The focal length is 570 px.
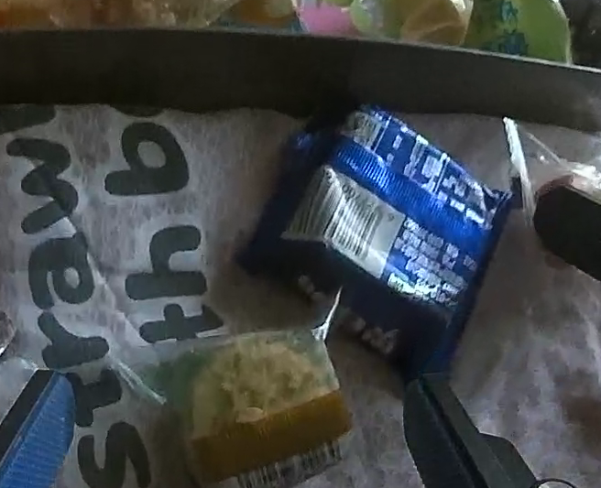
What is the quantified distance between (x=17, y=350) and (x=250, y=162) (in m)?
0.081

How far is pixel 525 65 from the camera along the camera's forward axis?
17.3 centimetres

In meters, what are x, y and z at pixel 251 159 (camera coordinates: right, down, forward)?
(-0.014, -0.024, 0.158)

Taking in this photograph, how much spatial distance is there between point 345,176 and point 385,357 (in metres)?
0.051

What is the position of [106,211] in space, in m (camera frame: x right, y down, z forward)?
(-0.049, -0.008, 0.138)

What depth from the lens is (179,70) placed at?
144 mm

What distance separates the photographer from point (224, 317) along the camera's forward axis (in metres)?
0.142

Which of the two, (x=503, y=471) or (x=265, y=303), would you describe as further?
(x=265, y=303)

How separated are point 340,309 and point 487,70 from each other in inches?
3.65

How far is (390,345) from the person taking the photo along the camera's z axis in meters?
0.152

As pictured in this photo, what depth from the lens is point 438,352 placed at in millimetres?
151

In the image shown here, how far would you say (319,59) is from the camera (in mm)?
153

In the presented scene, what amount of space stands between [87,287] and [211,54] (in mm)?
68

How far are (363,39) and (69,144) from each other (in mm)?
85

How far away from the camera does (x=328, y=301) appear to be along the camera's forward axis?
148mm

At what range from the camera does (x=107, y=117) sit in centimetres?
14.3

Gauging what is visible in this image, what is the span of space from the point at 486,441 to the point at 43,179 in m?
0.119

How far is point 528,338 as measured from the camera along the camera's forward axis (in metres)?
0.166

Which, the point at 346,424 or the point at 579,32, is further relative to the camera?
the point at 579,32

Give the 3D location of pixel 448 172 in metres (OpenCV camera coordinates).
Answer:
(0.043, -0.021, 0.161)

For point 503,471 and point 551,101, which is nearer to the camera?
point 503,471

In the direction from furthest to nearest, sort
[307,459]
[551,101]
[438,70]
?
[551,101], [438,70], [307,459]

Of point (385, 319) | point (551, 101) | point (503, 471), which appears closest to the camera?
point (503, 471)
